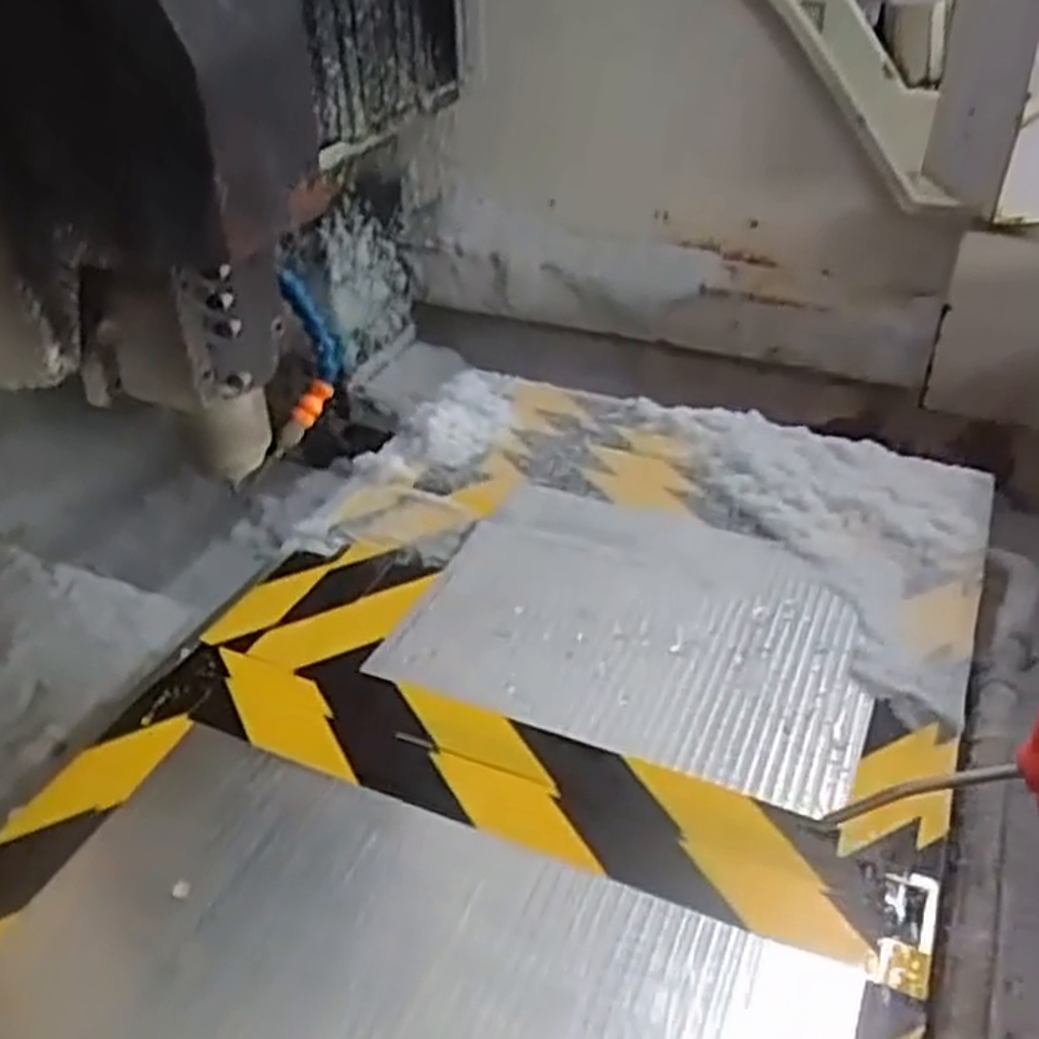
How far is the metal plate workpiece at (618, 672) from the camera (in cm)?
71.1
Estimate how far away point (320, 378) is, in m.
0.681
